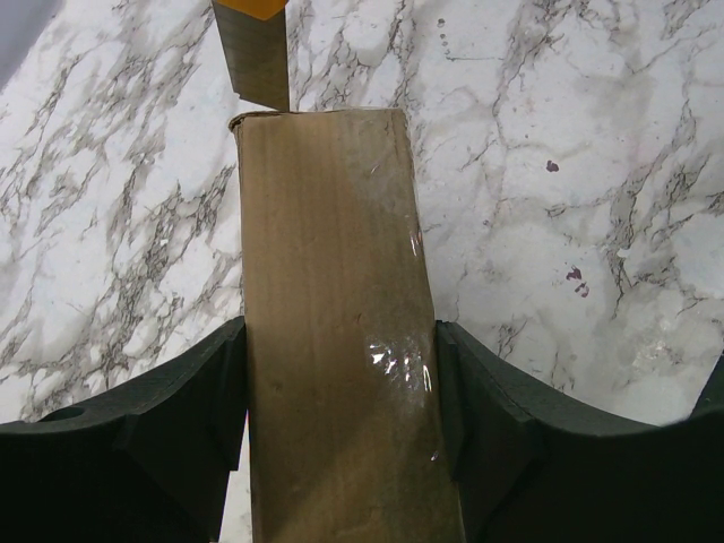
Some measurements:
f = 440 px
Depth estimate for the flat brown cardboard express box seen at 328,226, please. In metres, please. 0.145m
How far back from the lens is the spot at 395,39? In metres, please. 0.370m
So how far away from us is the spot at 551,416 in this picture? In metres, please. 0.072m
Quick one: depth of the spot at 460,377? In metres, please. 0.114m
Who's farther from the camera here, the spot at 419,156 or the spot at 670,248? the spot at 419,156
